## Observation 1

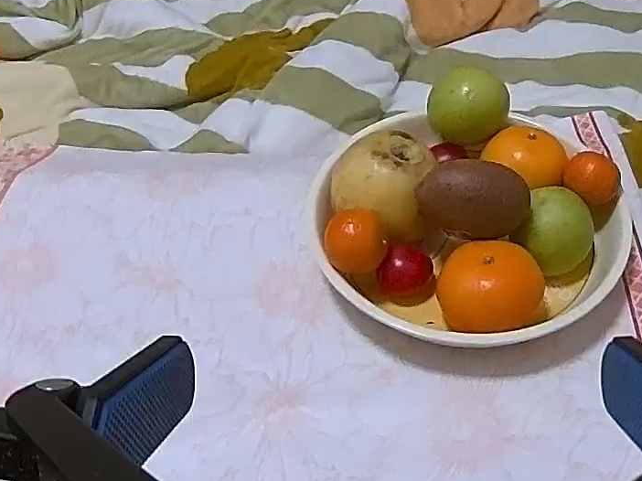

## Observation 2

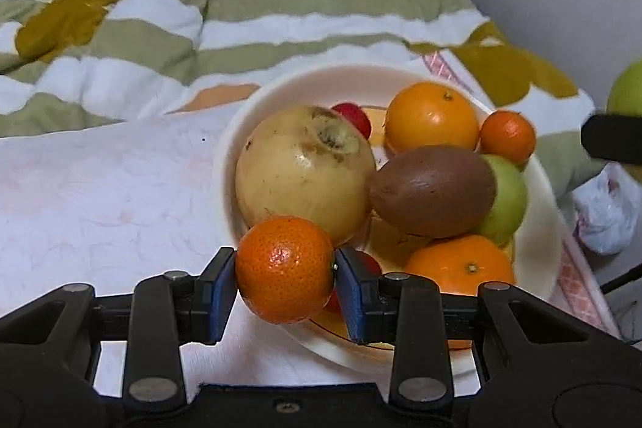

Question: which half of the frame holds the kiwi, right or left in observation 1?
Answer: right

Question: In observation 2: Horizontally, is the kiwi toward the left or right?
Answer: right

